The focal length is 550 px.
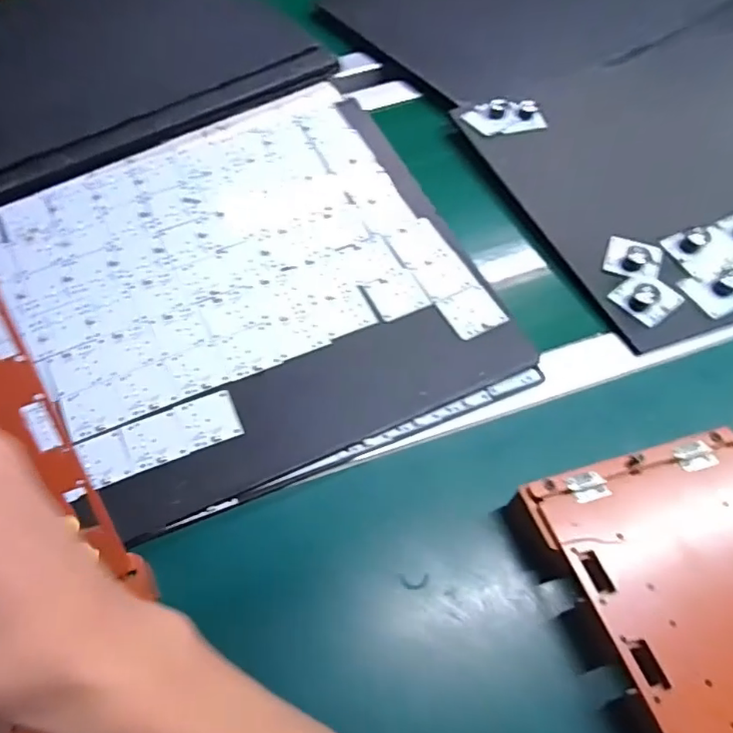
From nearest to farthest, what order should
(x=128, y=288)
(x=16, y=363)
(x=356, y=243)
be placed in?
(x=16, y=363)
(x=128, y=288)
(x=356, y=243)

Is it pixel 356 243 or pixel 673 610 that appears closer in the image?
pixel 673 610

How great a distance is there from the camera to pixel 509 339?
52.0cm

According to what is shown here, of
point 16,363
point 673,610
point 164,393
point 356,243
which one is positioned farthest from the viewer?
point 356,243

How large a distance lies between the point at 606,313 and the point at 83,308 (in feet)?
1.57

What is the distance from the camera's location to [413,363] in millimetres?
497

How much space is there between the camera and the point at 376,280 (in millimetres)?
535

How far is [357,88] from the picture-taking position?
76.1cm

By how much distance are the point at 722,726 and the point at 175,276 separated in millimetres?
515

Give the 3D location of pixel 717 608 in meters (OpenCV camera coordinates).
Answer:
(0.216, 0.157, 0.373)

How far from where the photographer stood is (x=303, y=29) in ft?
2.77

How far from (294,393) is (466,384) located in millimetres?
148

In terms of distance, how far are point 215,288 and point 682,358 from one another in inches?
16.22

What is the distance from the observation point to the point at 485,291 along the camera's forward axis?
54.2 cm

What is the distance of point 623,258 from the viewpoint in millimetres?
588

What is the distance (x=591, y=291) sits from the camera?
0.58 metres

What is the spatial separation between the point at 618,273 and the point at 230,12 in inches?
25.00

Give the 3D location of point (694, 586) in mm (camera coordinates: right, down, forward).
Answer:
(206, 145, 380)

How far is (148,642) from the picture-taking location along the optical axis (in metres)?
0.17

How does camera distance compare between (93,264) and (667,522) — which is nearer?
(667,522)

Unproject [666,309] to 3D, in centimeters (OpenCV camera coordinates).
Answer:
(25.8, -4.3, 56.1)

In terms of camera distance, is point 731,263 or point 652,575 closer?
point 652,575

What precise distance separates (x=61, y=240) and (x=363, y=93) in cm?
42.6
